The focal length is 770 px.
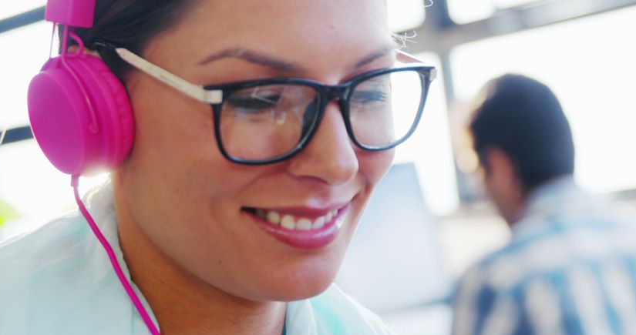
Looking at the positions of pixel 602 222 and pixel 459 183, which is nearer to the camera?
pixel 602 222

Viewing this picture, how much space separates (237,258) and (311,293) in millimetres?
72

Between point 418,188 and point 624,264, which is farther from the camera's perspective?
point 418,188

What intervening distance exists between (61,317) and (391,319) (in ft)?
4.98

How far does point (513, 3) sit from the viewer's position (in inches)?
114

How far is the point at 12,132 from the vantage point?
4.31m

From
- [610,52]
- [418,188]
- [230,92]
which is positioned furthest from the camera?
[610,52]

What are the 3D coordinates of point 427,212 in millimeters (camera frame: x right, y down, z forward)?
(312, 130, 2205)

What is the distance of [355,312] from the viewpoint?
86 centimetres

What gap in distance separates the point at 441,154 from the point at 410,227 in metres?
1.03

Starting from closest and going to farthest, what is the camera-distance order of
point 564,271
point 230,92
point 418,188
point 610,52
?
1. point 230,92
2. point 564,271
3. point 418,188
4. point 610,52

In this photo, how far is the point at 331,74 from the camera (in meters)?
0.65

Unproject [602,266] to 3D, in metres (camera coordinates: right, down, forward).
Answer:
(0.57, 0.20, 1.57)

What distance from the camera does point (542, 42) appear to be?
2.85 metres

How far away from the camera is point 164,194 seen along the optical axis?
26.1 inches

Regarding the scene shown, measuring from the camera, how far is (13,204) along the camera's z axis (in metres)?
4.12

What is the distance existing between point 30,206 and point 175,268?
12.7ft

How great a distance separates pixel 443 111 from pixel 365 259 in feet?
3.95

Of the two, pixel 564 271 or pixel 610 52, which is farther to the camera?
pixel 610 52

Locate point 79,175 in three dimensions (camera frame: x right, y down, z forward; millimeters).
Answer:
(-221, 8, 712)

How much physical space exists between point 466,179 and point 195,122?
260 cm

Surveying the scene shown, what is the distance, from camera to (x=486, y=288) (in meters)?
1.57

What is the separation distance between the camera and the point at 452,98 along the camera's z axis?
3.08 metres
